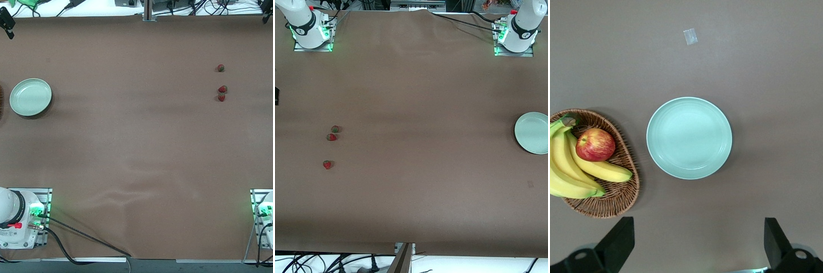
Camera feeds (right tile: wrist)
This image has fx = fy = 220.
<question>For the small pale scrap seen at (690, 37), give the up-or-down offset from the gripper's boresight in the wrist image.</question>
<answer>The up/down move of the end effector in its own frame that lines it up with the small pale scrap seen at (690, 37) is 25.3cm up.</answer>
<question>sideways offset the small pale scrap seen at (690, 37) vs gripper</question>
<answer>The left-right offset of the small pale scrap seen at (690, 37) with respect to the end effector is 4.0cm left.</answer>
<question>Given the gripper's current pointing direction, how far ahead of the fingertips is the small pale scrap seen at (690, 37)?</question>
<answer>In the gripper's forward direction, the gap from the tips to the small pale scrap seen at (690, 37) measures 33.2cm.</answer>
